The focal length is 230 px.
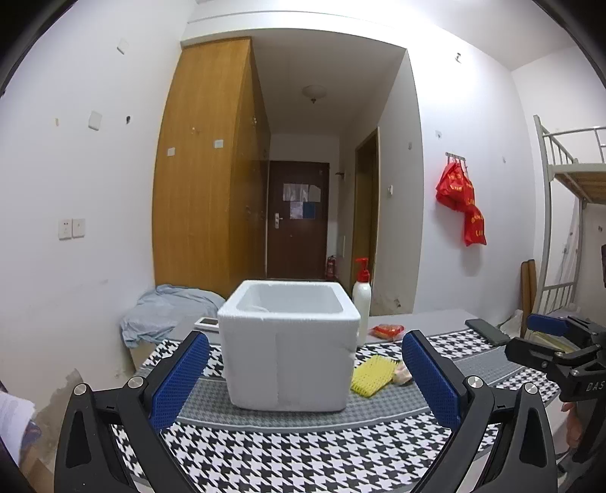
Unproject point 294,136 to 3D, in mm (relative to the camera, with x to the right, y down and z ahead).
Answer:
(-175, -2246, 3695)

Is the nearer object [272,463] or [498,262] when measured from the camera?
[272,463]

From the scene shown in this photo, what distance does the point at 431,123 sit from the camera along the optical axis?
1270mm

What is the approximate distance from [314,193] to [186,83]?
114.49 inches

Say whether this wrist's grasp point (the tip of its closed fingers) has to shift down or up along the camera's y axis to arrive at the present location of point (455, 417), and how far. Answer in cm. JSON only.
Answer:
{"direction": "down", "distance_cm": 1.7}

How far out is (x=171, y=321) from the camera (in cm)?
106.1

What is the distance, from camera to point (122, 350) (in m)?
0.98

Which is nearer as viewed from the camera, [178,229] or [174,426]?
[174,426]

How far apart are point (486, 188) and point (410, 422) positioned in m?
1.90

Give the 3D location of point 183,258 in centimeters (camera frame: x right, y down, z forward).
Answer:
(-82.2, -3.7, 143.3)

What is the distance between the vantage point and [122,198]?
0.99m

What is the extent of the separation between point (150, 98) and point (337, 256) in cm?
344.1

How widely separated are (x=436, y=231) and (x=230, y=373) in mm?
1561

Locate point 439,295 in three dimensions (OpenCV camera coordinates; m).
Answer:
(0.984, 0.235, 1.496)

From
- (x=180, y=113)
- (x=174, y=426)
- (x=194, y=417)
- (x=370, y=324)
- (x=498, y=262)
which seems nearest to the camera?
(x=174, y=426)

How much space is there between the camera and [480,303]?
1.54m

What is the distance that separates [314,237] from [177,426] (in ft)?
12.69

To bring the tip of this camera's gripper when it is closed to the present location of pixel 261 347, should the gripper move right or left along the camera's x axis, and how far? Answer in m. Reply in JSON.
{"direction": "left", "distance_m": 0.054}

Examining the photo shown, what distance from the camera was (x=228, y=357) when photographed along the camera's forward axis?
276 mm

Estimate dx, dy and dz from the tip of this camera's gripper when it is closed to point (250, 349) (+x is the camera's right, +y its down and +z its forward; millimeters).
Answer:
(-68, 72, 143)

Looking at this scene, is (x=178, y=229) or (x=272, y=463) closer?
(x=272, y=463)

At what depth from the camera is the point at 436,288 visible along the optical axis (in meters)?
1.48

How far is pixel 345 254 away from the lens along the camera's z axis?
3398 millimetres

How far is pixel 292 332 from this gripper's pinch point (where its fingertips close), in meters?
0.15

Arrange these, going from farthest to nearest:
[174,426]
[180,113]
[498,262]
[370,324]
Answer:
1. [498,262]
2. [180,113]
3. [370,324]
4. [174,426]

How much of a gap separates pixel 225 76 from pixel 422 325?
6.155 ft

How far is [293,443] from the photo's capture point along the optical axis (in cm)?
23.8
